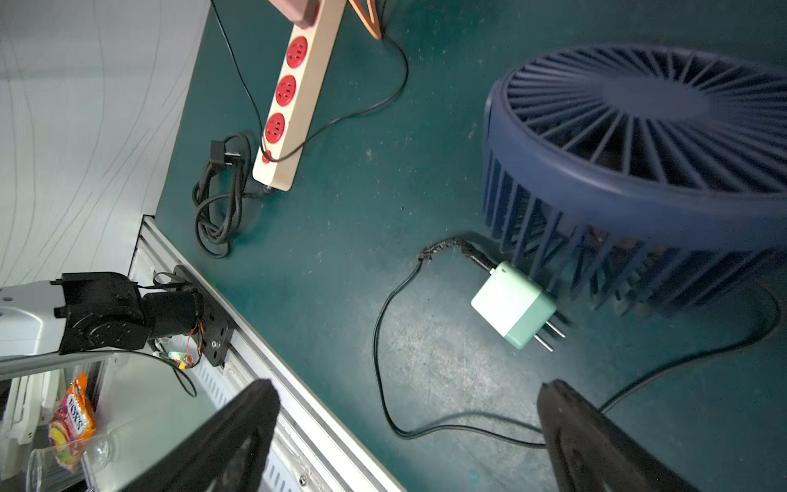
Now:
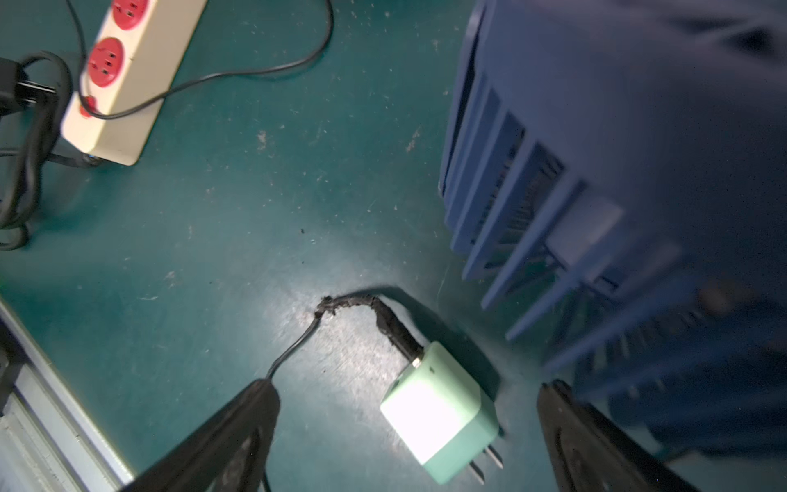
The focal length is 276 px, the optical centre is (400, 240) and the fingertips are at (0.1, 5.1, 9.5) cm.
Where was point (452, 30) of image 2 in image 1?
[491, 50]
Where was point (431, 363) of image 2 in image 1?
[501, 267]
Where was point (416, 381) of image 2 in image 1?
[493, 281]
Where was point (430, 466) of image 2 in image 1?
[509, 337]
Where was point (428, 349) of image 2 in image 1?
[499, 264]
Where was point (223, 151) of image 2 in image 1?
[344, 168]
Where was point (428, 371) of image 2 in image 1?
[501, 273]
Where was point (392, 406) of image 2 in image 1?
[479, 300]
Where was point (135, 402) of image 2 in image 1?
[305, 340]
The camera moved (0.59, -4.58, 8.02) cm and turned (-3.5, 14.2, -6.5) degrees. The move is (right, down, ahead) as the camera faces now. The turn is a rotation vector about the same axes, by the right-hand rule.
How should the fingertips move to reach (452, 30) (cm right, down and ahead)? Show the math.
In image 1: (491, 50)
Lens distortion: small, but non-square pixels can throw off triangulation
Depth by eye: about 18.0 cm
Right of the camera: about 3.3 cm
Down from the camera: about -12.8 cm
From the fingertips = (right, down, depth) - fingertips = (3.3, -12.8, 18.0) - (0.1, 5.1, 9.5) = (3.2, -17.9, 8.5) cm
If I closed now, would that point be between the fingertips? no
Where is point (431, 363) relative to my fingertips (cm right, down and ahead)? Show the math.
In image 1: (501, 267)
Lens distortion: small
With the camera's turn undone = (501, 267) rotated by (3.5, -14.2, 6.5) degrees = (426, 256)
Shift in y = 256 - 363 = -107 px
Pixels from centre = 256 - 240 = 16 px
Depth = (focal length * move down - pixels from centre * move ahead) / shift = (276 * (-4.58) - 16 * 8.02) / (-107) = (-1264.08 - 128.32) / (-107) = -1392.4 / (-107) = 13.0 cm
Right of the camera: about 1.4 cm
Down from the camera: about 5.4 cm
From the fingertips = (right, down, depth) - fingertips = (1.4, 5.4, 13.0) - (0.1, 5.1, 9.5) = (1.3, 0.3, 3.5) cm
If I closed now, would that point be between the fingertips? no
